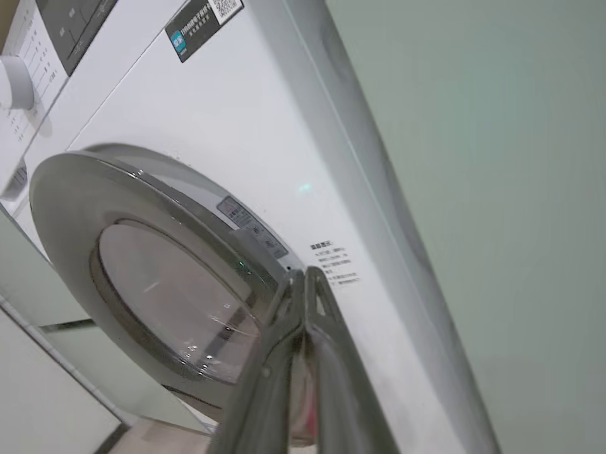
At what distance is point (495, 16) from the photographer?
151 millimetres

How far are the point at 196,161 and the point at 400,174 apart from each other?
171 millimetres

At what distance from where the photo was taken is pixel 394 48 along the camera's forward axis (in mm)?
175

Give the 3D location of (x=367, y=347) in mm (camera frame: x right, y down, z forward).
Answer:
(63, 119, 304)

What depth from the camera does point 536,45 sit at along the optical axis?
151mm

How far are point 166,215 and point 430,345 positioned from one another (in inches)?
10.36

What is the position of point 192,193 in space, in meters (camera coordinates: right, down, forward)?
(-0.099, -0.030, 0.276)

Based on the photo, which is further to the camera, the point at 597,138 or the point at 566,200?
the point at 566,200

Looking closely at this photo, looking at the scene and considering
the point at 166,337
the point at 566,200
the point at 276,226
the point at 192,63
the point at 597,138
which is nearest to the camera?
the point at 597,138

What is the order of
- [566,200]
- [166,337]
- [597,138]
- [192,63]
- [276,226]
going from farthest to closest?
[166,337], [276,226], [192,63], [566,200], [597,138]

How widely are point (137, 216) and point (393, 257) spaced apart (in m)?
0.224

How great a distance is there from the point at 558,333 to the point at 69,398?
1352 mm

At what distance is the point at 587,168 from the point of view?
0.169 metres

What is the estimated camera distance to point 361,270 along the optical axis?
261 millimetres

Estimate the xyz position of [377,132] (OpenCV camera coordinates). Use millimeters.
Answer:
(49, -63, 204)

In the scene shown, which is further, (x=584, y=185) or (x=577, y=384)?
(x=577, y=384)

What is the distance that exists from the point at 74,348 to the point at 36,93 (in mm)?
686

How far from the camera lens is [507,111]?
170 mm

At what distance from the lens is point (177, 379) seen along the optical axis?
52.0cm

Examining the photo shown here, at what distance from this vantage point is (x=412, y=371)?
303 mm

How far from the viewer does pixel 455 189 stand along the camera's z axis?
0.203m

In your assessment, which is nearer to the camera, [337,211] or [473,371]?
[337,211]

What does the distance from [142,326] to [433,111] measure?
0.537 meters
